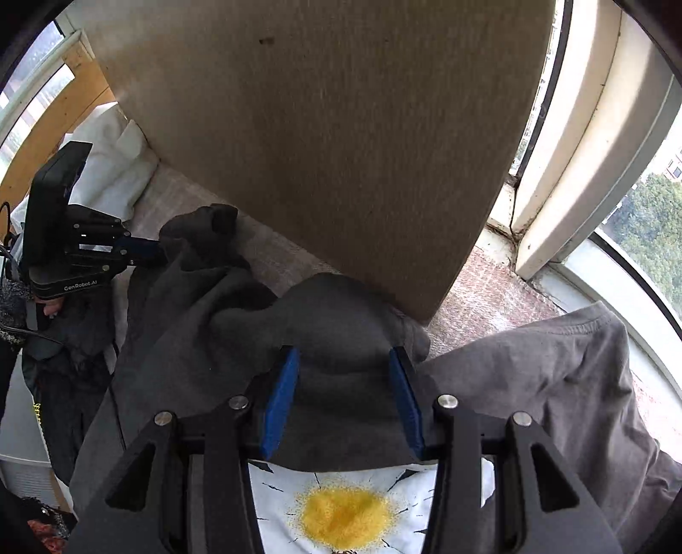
the point at column 554, row 172 or the point at column 519, row 468 farther away ... the point at column 554, row 172
distance from camera to the point at column 316, row 501 ... 5 inches
the point at column 362, row 436 depth ... 4 inches
range to the point at column 342, row 234 ... 6 inches
the point at column 499, row 232 distance from viewpoint ... 7 inches
3D distance between the point at column 554, row 172 and the point at column 362, row 436 ... 7 inches
the point at column 411, row 306 camera depth ... 6 inches
